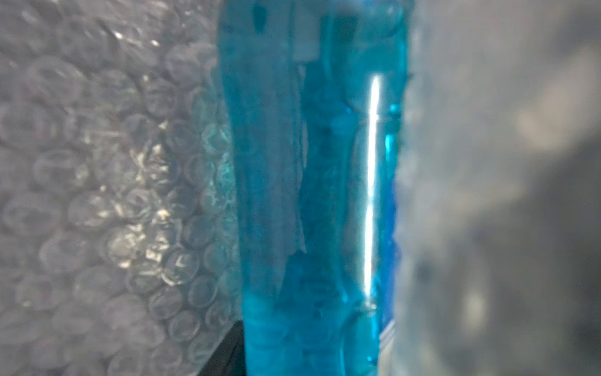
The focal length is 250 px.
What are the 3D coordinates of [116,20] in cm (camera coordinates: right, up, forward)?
(-4.9, 4.2, 7.1)

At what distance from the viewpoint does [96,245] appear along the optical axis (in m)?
0.077

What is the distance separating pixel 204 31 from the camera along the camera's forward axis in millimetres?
80

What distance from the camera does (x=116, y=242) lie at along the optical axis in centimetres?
7.9

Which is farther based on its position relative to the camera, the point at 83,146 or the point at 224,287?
the point at 224,287

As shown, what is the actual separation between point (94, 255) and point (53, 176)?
23 millimetres

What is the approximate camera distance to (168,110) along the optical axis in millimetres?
79

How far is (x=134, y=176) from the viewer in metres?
0.078

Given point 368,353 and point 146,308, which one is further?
point 146,308

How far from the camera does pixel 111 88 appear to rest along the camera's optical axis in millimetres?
73

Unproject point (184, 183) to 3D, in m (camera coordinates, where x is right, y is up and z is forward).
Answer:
(-0.037, 0.001, 0.084)

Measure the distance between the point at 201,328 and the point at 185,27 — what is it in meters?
0.094

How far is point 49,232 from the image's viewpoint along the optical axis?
0.237 feet

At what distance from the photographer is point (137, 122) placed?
76 mm

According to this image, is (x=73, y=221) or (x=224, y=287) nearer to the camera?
(x=73, y=221)

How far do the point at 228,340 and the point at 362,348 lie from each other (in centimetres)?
3.6

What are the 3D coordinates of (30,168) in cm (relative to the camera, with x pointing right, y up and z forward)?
(-6.8, 0.5, 6.9)

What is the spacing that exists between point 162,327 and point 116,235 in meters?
0.034

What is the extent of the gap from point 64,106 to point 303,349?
8.5 centimetres

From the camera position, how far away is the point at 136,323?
0.280 ft
